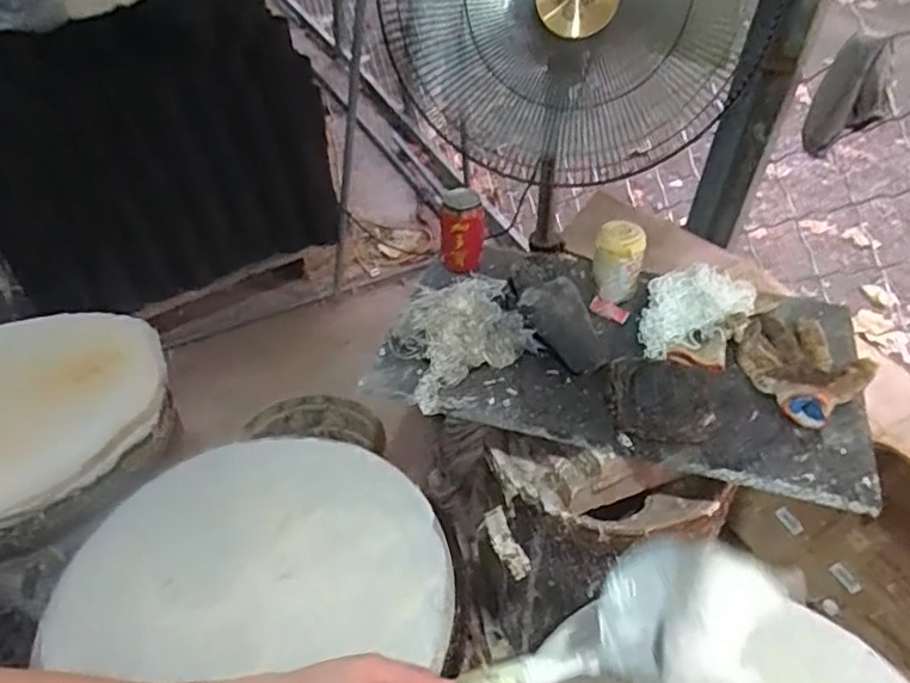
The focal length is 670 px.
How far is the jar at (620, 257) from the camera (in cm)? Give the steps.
Endpoints: (625, 219), (607, 301)
True size ≈ 11.6 cm
Size in pixels = √((625 - 607)² + (301 - 219)²) = 84 px
Depth = focal length × true size / size in pixels = 670 × 11.6 / 84 = 92.5 cm
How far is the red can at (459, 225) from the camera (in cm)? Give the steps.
Endpoints: (460, 187), (464, 274)
True size ≈ 12.9 cm
Size in pixels = √((464 - 460)² + (274 - 187)²) = 87 px
Depth = focal length × true size / size in pixels = 670 × 12.9 / 87 = 99.3 cm
